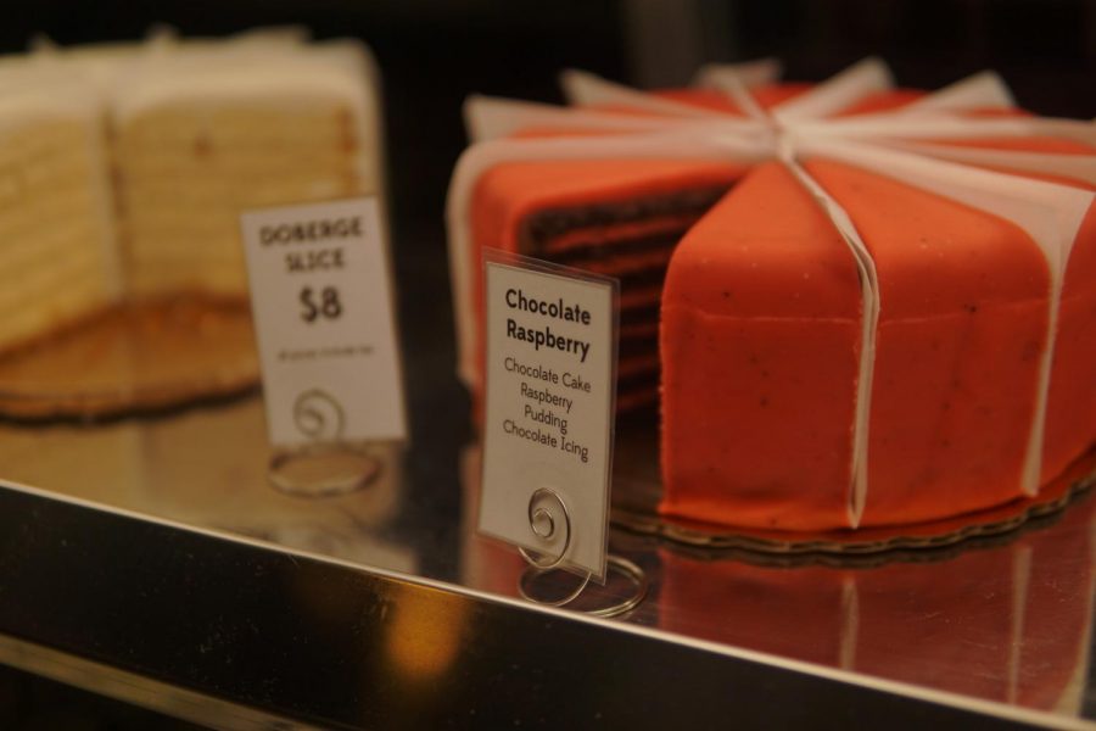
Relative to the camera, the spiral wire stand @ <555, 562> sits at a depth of 57.3 cm.
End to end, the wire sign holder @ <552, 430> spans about 10.3 cm.
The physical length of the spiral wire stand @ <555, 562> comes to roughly 4.4 cm.
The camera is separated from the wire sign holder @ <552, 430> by 56.7 cm.
